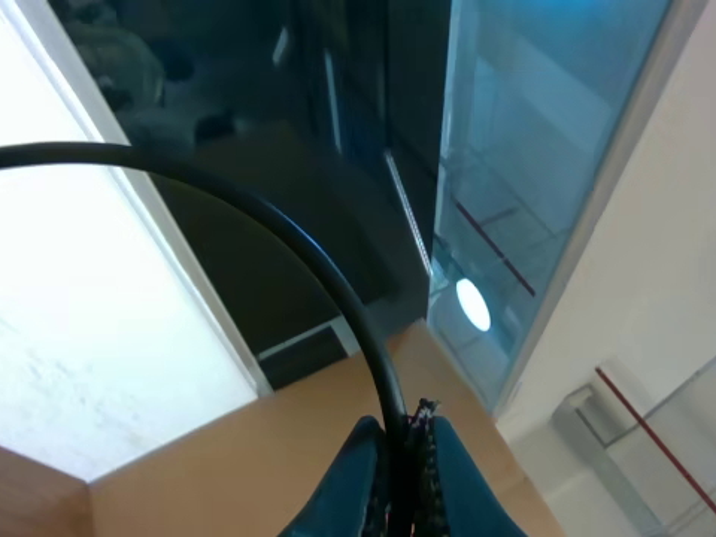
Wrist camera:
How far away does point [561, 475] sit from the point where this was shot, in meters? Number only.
2.717
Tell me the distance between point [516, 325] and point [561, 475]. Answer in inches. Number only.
58.3
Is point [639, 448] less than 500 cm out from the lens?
Yep
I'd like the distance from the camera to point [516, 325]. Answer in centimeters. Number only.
178.9
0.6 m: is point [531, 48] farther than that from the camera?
Yep
